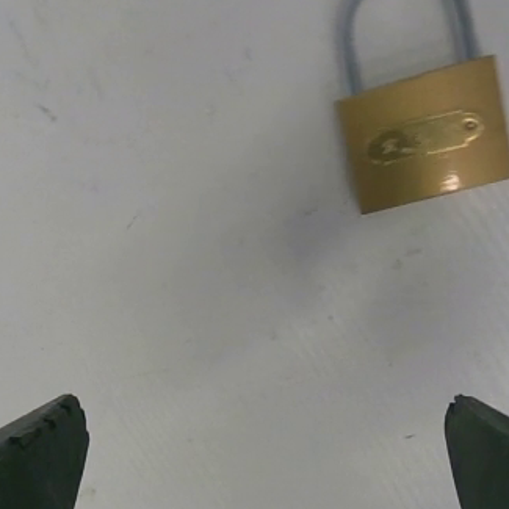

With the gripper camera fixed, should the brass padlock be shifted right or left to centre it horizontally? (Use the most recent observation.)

left

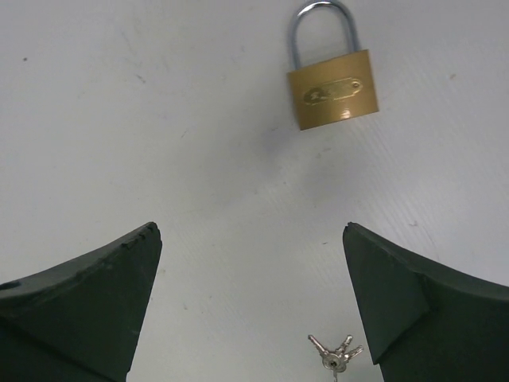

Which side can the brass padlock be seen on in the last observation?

right

